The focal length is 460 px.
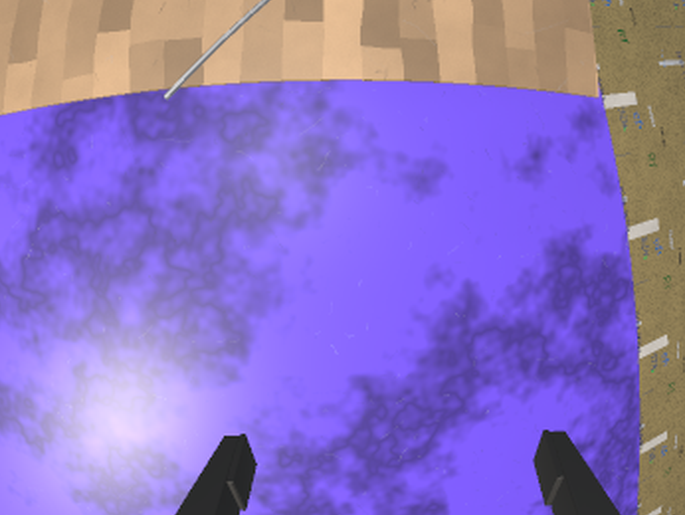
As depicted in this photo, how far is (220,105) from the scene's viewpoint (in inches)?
8.13

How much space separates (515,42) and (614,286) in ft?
0.500

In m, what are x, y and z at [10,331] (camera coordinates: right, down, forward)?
(-0.186, 0.040, 0.208)

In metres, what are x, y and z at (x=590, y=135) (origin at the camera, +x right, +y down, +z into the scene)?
(0.139, -0.070, 0.226)

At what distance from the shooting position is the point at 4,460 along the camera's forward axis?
0.705ft

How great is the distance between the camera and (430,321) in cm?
22.9

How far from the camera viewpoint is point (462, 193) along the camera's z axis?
0.730ft

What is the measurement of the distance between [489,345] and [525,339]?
2.2 cm

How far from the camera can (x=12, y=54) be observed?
0.618ft

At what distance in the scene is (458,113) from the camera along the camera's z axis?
0.218 metres

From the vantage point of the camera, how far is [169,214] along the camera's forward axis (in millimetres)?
210

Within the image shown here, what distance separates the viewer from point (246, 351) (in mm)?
222

